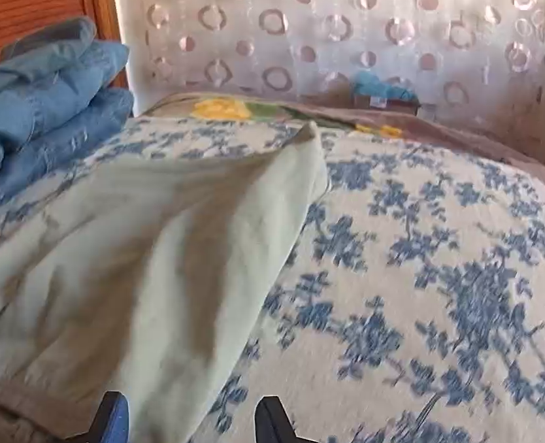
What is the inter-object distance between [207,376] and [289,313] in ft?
0.248

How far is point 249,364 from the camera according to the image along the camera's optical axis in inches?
7.14

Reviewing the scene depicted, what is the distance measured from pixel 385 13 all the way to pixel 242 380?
2.050 meters

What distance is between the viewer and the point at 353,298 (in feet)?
0.733

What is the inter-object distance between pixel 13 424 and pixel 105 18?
4.761ft

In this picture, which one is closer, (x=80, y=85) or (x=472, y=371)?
(x=472, y=371)

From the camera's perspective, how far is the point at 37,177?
345mm

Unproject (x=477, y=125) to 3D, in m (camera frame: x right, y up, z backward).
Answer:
(1.082, 0.537, -1.881)

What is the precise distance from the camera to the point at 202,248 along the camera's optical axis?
0.665 feet

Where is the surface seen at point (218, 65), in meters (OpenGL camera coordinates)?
(-0.262, 0.879, -2.126)

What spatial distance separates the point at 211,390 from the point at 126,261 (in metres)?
0.109

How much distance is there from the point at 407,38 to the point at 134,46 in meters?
1.510

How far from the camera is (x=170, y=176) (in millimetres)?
332

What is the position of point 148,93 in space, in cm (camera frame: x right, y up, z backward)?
(-71.2, 80.3, -229.8)

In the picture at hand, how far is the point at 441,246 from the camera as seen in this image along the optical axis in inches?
10.68

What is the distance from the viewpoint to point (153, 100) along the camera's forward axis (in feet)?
7.618

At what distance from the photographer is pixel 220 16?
196.7cm

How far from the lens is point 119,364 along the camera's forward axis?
0.137 meters

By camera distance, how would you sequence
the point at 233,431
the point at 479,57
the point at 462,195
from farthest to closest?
the point at 479,57, the point at 462,195, the point at 233,431

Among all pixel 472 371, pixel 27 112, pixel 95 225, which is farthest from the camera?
pixel 27 112

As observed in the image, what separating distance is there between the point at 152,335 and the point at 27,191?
0.897 feet

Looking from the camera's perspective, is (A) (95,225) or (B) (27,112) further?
(B) (27,112)

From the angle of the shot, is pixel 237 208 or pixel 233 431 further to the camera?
pixel 237 208
